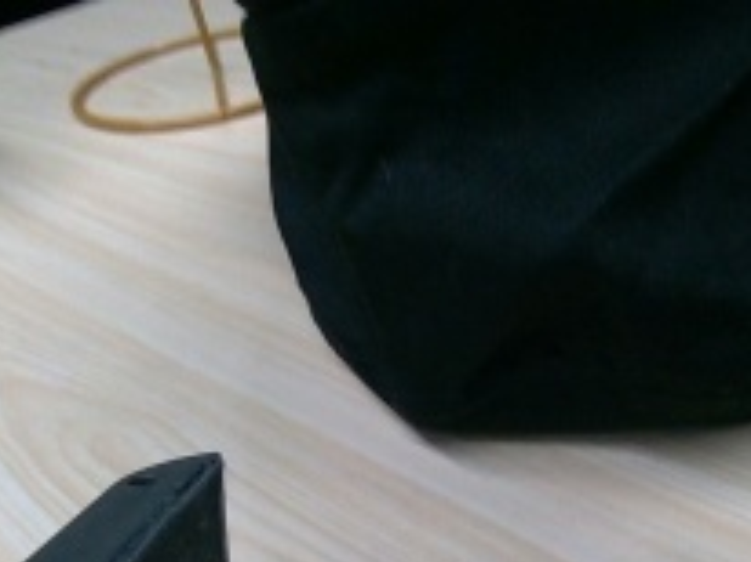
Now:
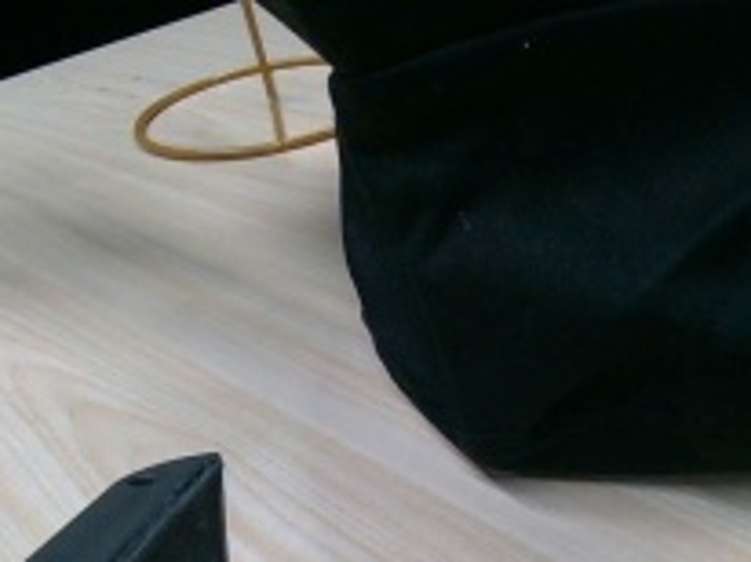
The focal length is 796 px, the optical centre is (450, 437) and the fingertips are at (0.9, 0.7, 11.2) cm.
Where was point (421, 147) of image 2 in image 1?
[338, 91]
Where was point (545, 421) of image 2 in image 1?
[477, 378]
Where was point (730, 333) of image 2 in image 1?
[661, 279]
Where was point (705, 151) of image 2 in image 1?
[627, 88]
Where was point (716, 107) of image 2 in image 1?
[637, 41]
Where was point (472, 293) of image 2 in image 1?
[396, 246]
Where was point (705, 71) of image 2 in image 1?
[624, 2]
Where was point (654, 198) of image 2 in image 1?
[577, 139]
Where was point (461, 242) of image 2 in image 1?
[382, 192]
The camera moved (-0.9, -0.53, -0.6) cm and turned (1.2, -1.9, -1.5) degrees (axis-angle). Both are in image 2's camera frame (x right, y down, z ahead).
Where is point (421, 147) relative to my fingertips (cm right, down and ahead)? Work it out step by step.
Same point in image 1: (338, 91)
Lens distortion: small
With the camera's turn undone = (338, 91) rotated by (-1.2, 1.9, 1.5) degrees = (374, 110)
Parallax in x = 374 - 421 = -47 px
Pixels from centre = 374 - 450 = -76 px
Depth = (focal length · move right - pixels from centre · move ahead) / parallax = (796 · (-0.9) - (-76) · (-0.6)) / (-47) = (-716.4 - 45.6) / (-47) = -762 / (-47) = 16.2 cm
Right of the camera = (x - centre x) · depth / focal length = (421 - 450) · 16.2 / 796 = -0.6 cm
Down from the camera = (y - centre y) · depth / focal length = (147 - 437) · 16.2 / 796 = -5.9 cm
Offset = (right, down, depth) - fingertips = (-0.6, -5.9, 16.2) - (0.9, 0.7, 11.2) = (-1.5, -6.6, 5.0) cm
Between the fingers? no
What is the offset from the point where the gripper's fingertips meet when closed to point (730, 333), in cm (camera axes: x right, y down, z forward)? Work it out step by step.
Same point in image 1: (661, 279)
Lens distortion: small
With the camera's turn undone = (661, 279) rotated by (-1.2, 1.9, 1.5) degrees = (693, 301)
Parallax in x = 693 - 730 = -37 px
Pixels from centre = 693 - 450 = 243 px
Depth = (focal length · move right - pixels from centre · move ahead) / parallax = (796 · (-0.9) - 243 · (-0.6)) / (-37) = (-716.4 - (-145.8)) / (-37) = -570.6 / (-37) = 15.4 cm
Right of the camera = (x - centre x) · depth / focal length = (730 - 450) · 15.4 / 796 = 5.4 cm
Down from the camera = (y - centre y) · depth / focal length = (333 - 437) · 15.4 / 796 = -2.0 cm
Offset = (right, down, depth) - fingertips = (5.4, -2.0, 15.4) - (0.9, 0.7, 11.2) = (4.5, -2.7, 4.2) cm
Between the fingers? no
